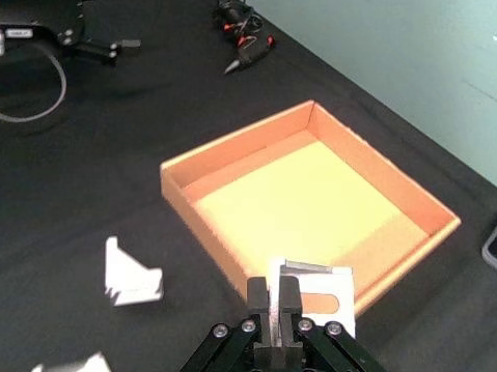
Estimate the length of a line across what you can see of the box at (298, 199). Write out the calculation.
Real size ≈ 20.3 cm
Edges: (236, 131), (382, 293)
Size in the image = √((382 − 236)² + (293 − 131)²) = 218 px
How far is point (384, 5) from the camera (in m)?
0.81
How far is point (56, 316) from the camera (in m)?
0.31
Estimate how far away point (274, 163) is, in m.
0.45
